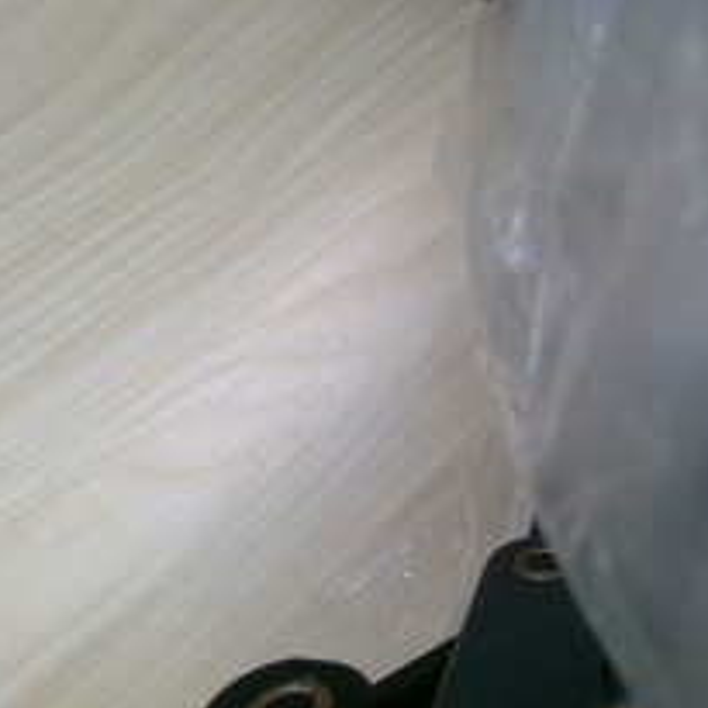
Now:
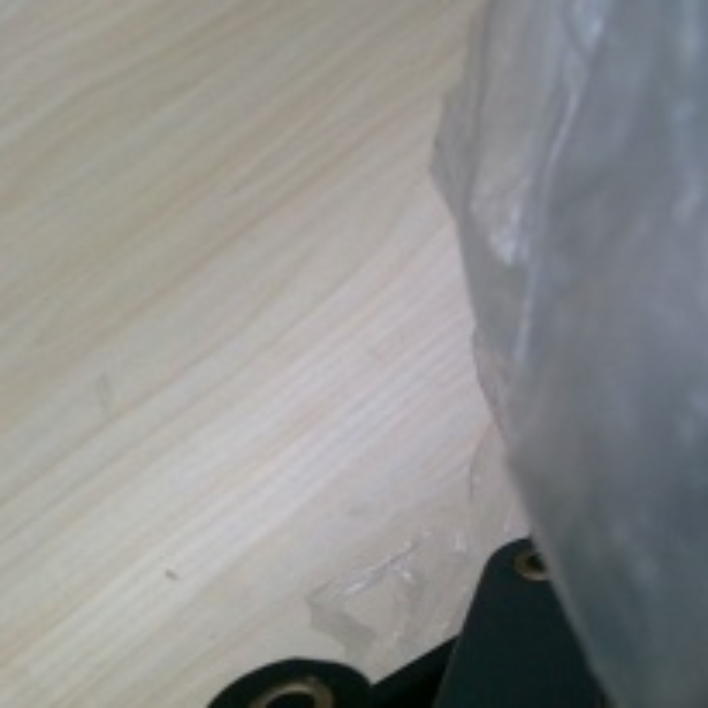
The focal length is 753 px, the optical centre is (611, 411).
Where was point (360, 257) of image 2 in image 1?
[37, 91]
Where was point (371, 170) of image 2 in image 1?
out of view
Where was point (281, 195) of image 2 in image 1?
out of view
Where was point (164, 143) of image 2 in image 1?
out of view
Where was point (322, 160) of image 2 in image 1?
out of view
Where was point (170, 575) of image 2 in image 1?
out of view
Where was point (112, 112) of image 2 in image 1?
out of view
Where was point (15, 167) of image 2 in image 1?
out of view
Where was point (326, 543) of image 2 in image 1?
out of view
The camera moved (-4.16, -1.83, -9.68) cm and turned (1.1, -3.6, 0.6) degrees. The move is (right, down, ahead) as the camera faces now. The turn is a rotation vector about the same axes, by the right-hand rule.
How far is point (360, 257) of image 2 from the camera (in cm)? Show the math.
In image 1: (37, 91)
Lens distortion: small
With the camera's turn undone = (37, 91) rotated by (-1.1, 3.6, -0.6) degrees = (109, 127)
Shift in x = 109 − 360 = -251 px
Pixels from centre = 109 − 611 = -502 px
Depth = (focal length × move right − pixels from centre × move ahead) / shift = (753 × (-4.16) − (-502) × (-9.68)) / (-251) = (-3132.48 − 4859.36) / (-251) = -7991.84 / (-251) = 31.8 cm
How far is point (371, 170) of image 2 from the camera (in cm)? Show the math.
In image 1: out of view, so can't triangulate
Depth ≈ 32.8 cm
